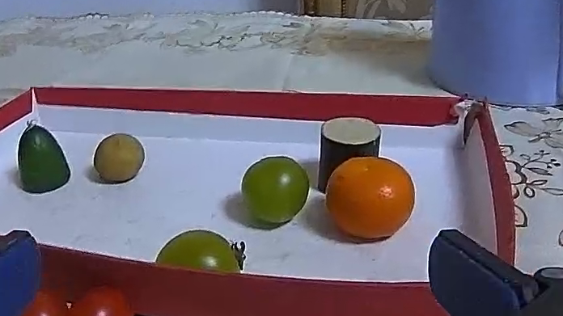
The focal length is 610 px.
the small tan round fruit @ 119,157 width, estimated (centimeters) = 3.0
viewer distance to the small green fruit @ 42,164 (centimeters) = 34.7
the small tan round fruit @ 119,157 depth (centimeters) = 35.1
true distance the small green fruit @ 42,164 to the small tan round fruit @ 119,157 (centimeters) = 4.7
